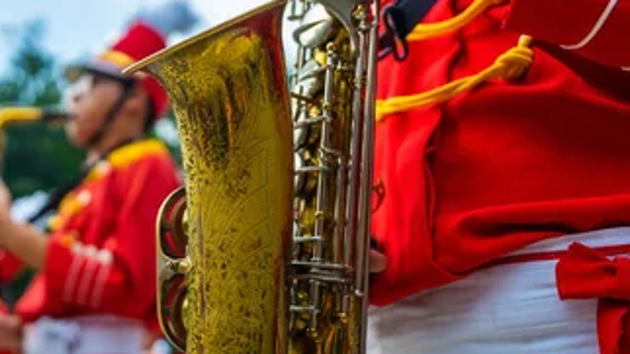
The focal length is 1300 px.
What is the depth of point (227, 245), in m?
1.05
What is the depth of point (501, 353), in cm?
101.7
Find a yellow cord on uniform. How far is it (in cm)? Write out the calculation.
Position in the image: (458, 87)
Opposite edges: (378, 116), (531, 55)
Apparent size = √((531 − 378)² + (116 − 55)²) = 165 px
Real size ≈ 13.3 cm
Distance = focal length × real size ÷ apparent size = 1300 × 13.3 ÷ 165 = 104.8 cm
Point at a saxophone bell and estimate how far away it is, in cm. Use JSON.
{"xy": [274, 229], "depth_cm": 104.9}
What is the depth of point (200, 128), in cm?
107.2
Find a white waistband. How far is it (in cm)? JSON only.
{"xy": [537, 321], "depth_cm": 100.3}
